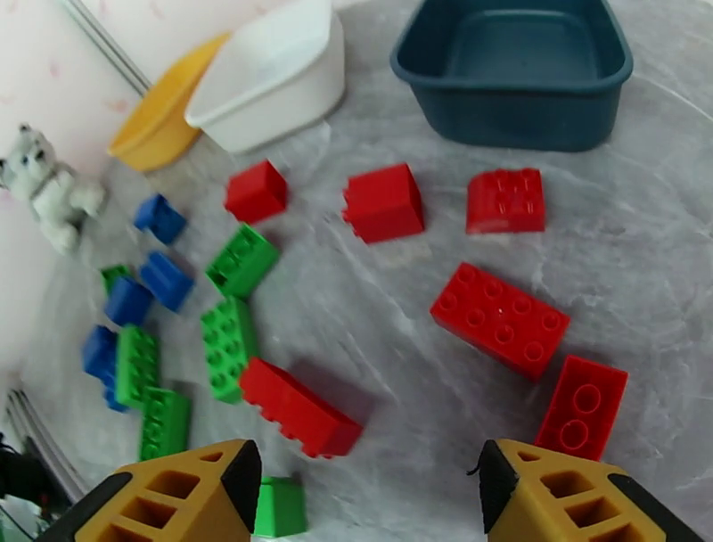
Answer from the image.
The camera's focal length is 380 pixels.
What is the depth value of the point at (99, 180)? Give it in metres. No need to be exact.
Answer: 0.57 m
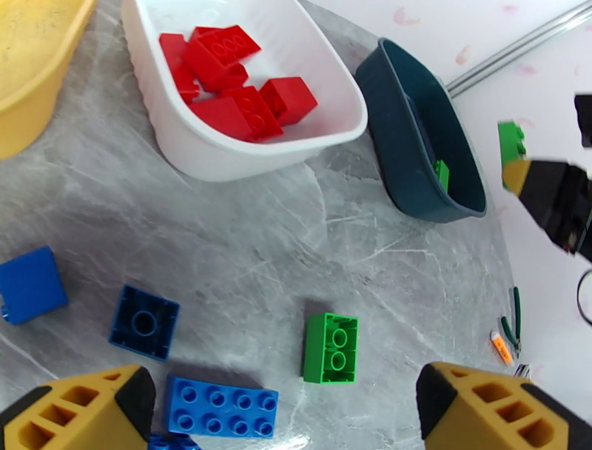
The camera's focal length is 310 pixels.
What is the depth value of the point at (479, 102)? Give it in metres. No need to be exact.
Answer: 0.61 m
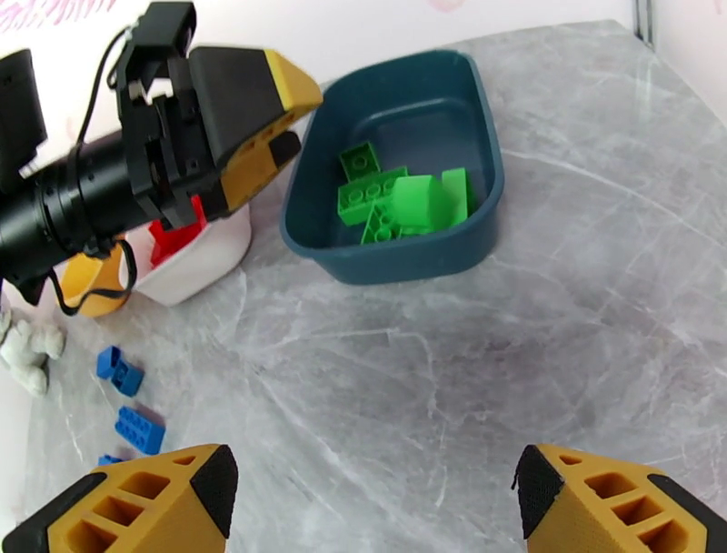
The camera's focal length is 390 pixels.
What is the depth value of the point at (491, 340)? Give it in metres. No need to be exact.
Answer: 0.24 m
